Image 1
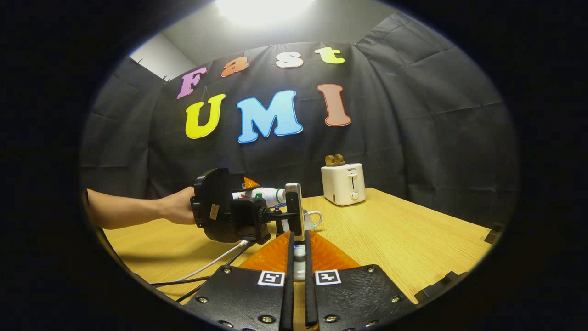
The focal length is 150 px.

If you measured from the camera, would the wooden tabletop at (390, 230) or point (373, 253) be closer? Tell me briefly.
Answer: Point (373, 253) is closer.
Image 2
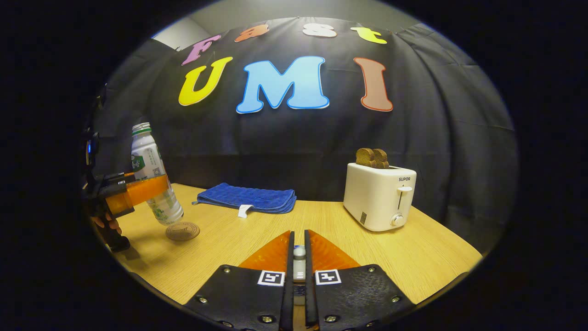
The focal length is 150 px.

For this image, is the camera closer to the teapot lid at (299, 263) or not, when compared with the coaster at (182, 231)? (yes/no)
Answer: Yes
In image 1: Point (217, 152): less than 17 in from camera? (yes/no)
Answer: No
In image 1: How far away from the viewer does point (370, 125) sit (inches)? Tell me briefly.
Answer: Depth: 27.4 in.
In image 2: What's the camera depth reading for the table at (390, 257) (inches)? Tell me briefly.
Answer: Maybe 6.8 in.
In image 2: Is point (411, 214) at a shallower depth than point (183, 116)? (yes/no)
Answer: Yes
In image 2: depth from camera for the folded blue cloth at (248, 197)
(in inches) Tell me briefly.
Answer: Approximately 18.4 in.
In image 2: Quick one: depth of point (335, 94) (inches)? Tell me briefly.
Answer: Roughly 18.2 in.
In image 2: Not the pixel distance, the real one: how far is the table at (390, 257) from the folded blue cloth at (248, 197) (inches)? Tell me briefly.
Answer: Best guess: 17.7 in.
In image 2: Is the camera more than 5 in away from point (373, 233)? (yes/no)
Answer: Yes
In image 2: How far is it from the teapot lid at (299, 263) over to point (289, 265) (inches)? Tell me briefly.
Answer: That's roughly 0.4 in.
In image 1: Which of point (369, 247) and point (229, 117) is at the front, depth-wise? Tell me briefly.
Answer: Point (369, 247) sits closer.
